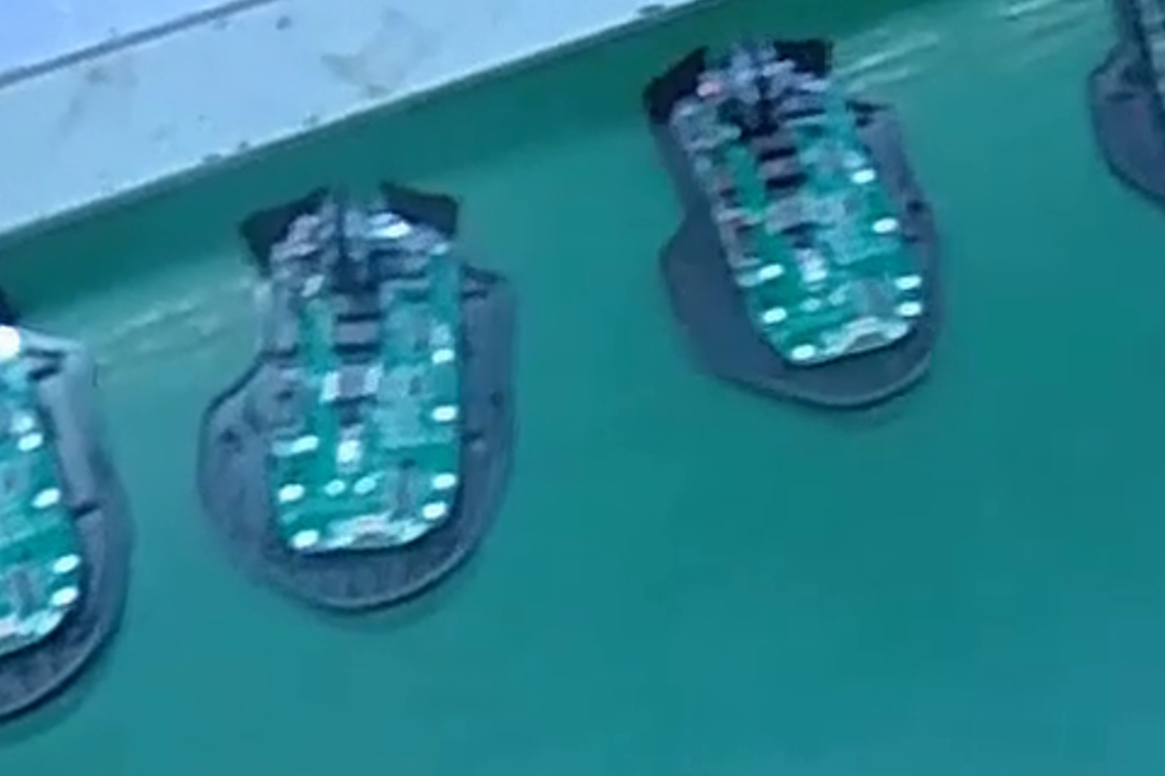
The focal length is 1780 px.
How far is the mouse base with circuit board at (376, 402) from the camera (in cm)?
45.6
